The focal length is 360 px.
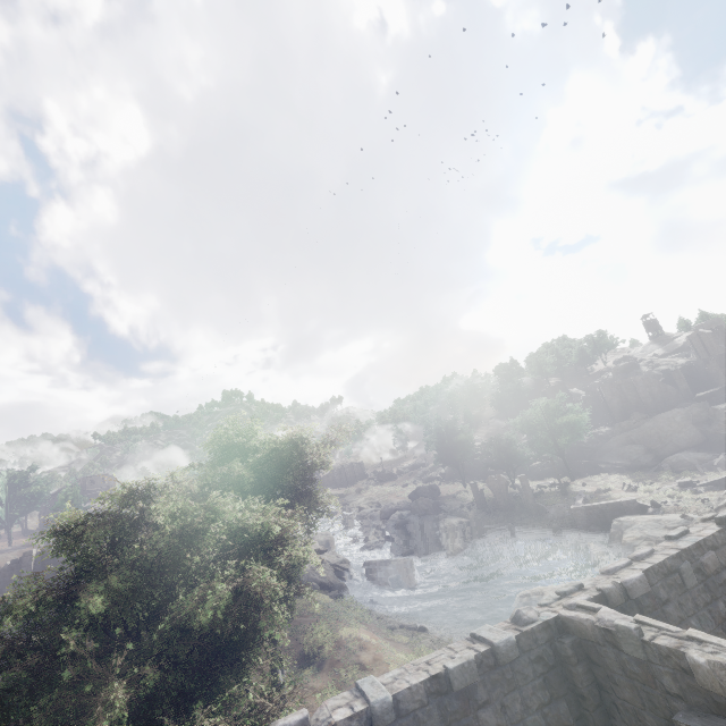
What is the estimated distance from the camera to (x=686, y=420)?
5394cm

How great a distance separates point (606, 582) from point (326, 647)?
1524cm

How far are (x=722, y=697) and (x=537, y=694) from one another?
280 centimetres

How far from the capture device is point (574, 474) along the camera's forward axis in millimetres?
58562

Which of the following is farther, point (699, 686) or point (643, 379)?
point (643, 379)

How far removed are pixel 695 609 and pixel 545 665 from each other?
169 inches

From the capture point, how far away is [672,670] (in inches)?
215

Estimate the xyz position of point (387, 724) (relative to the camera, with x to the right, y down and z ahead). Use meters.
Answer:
(0.38, 5.66, 5.69)

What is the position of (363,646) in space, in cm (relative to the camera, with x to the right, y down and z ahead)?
(3, 1362, 1747)

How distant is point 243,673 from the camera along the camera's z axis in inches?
386

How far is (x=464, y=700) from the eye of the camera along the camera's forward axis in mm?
6195

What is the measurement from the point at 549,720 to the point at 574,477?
6114cm

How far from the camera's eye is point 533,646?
689 centimetres

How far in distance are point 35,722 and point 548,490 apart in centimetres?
5680

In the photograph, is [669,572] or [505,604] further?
[505,604]

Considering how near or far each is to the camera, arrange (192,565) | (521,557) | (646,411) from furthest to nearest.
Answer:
(646,411) > (521,557) > (192,565)

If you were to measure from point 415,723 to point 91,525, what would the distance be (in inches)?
321

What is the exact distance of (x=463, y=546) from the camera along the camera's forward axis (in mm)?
45812

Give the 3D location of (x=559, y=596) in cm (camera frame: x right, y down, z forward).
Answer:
(434, 513, 800)

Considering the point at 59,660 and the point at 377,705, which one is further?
the point at 59,660

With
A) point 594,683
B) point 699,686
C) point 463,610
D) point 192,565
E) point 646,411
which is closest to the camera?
point 699,686

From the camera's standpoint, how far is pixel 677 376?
59.4 metres

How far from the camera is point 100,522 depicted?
8875 millimetres
